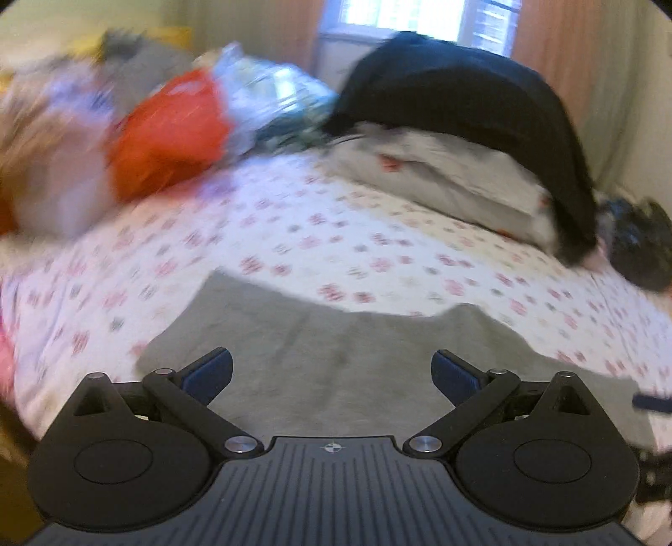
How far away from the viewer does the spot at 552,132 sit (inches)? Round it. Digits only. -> 19
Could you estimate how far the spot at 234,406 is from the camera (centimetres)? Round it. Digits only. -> 21
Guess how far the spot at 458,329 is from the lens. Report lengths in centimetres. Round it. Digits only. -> 31
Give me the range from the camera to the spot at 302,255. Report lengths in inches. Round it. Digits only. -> 17
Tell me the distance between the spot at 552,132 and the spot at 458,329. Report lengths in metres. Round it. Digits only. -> 0.53
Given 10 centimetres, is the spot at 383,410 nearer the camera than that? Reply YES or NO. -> NO
